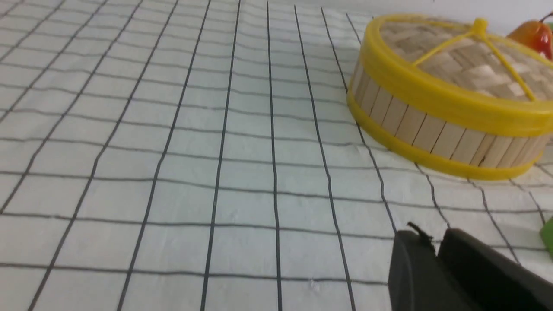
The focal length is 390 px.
### Depth estimate for the lid at column 458, row 56, please. Answer in inches. Round it.
~15 inches.

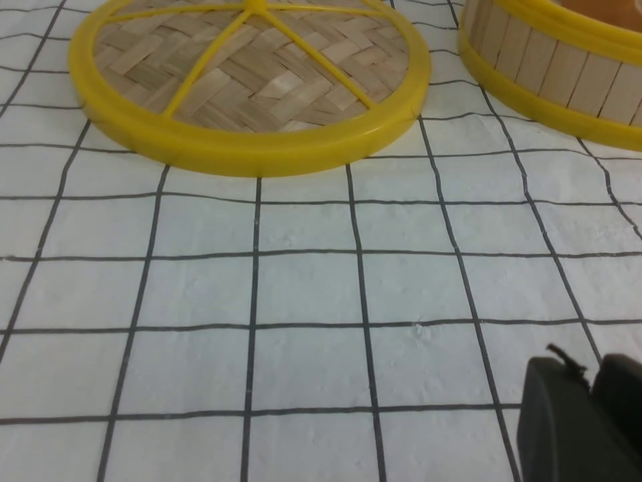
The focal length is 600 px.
### Depth estimate for the lid at column 249, row 88, please. Answer in inches. Round it.
~13 inches.

